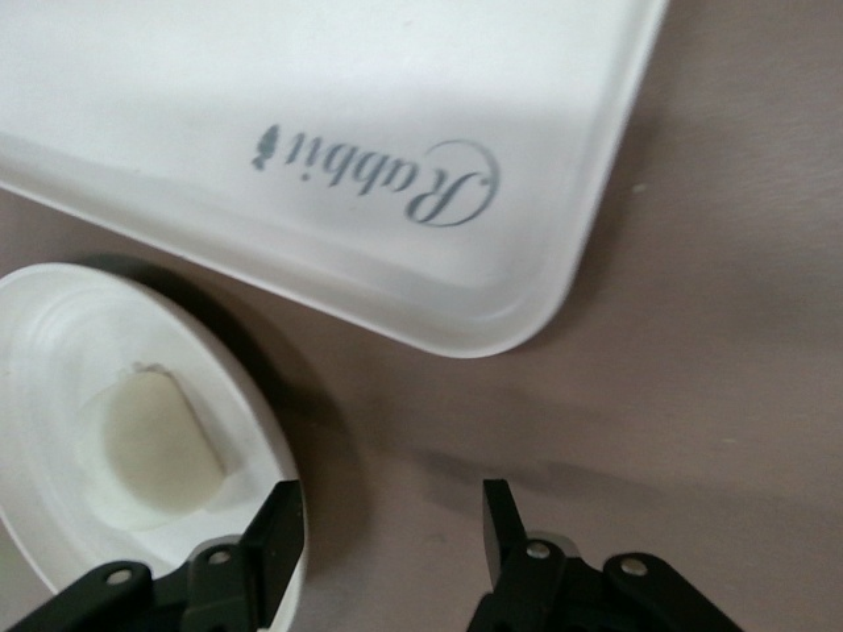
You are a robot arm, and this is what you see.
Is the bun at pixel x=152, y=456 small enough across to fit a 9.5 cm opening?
yep
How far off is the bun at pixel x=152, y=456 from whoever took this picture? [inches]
8.4
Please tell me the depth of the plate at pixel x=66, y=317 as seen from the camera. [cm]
22.8
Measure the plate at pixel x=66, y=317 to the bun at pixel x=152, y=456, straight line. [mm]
76
